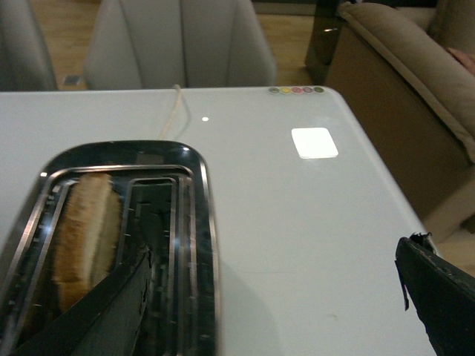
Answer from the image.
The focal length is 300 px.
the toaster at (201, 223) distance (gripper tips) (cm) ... 14
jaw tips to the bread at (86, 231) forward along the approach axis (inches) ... 3
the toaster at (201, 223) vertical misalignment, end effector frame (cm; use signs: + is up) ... -8
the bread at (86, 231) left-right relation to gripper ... left
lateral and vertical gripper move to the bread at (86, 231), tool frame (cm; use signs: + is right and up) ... -10, -5
